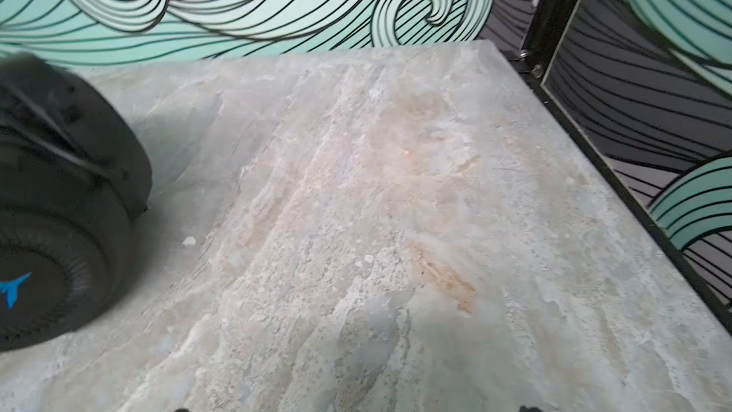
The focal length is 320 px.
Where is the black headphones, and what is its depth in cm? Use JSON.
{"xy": [15, 187], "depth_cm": 13.3}
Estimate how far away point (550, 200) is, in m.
0.243
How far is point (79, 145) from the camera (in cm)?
16.5
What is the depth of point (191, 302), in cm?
19.6
